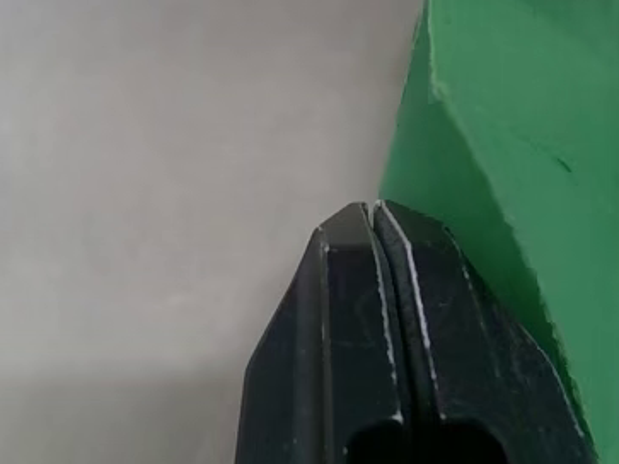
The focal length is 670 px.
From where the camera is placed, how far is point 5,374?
10.9 cm

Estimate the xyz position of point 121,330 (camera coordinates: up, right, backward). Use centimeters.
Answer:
(-1.5, -3.0, -10.8)

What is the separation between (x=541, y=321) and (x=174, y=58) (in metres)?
0.093

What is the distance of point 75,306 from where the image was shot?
4.43 inches

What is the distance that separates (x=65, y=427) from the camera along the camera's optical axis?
103mm

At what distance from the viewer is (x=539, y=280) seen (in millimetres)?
73

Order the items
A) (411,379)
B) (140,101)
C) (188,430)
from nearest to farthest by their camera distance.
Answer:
(411,379)
(188,430)
(140,101)

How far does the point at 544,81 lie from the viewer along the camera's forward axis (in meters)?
0.101

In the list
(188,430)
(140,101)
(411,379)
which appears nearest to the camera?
(411,379)

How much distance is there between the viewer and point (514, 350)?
6.5 cm

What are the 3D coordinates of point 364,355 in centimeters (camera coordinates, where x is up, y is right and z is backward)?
(-1.1, 0.5, -6.3)

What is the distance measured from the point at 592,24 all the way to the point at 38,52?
114 millimetres

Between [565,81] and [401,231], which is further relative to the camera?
[565,81]

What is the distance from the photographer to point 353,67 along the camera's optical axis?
123 mm

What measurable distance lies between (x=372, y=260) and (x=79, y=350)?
0.058 metres

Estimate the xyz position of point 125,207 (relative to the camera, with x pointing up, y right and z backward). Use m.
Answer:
(0.004, -0.033, -0.120)

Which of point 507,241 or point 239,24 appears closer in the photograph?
point 507,241

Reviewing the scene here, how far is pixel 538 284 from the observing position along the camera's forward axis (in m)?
0.072

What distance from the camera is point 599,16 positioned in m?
0.111

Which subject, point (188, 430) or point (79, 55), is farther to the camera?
point (79, 55)

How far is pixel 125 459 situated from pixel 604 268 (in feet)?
0.237

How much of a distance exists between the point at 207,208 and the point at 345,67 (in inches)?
1.46

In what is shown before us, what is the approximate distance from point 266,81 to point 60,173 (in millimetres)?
43
